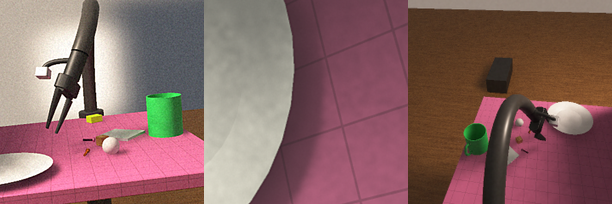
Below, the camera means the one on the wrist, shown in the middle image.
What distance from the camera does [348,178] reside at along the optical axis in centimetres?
18.8

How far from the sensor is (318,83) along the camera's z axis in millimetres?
206

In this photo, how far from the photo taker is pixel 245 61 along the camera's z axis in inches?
8.99

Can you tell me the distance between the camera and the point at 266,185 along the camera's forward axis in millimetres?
214

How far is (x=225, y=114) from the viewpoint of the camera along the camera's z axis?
0.23m

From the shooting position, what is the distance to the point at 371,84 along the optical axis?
0.19 meters

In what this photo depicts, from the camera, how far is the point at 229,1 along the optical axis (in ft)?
0.78

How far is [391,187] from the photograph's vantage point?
17.5 centimetres

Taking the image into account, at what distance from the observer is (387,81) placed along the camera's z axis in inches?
7.28
